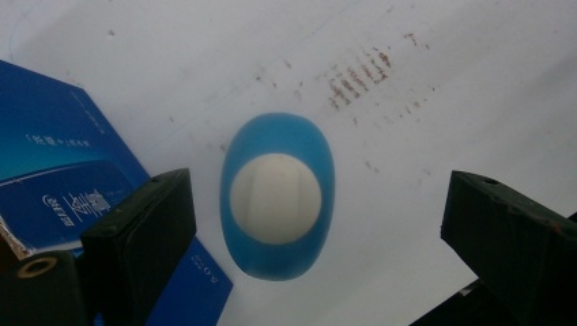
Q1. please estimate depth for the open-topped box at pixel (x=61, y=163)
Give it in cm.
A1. 19.0 cm.

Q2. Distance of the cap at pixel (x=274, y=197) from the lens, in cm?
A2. 9.9 cm.

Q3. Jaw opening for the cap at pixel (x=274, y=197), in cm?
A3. 3.2 cm.

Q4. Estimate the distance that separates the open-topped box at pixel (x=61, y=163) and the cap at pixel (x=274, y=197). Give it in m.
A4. 0.169 m.

